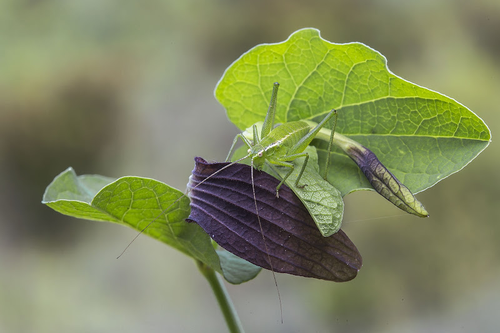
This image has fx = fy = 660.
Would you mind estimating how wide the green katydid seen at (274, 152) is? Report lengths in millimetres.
11 millimetres

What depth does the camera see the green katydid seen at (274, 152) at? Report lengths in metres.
0.095 metres

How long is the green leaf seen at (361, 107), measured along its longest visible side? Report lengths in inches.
1.3 inches

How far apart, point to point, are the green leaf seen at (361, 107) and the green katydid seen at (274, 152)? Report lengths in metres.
0.015 metres

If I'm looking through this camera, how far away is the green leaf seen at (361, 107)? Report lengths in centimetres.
8.7 centimetres

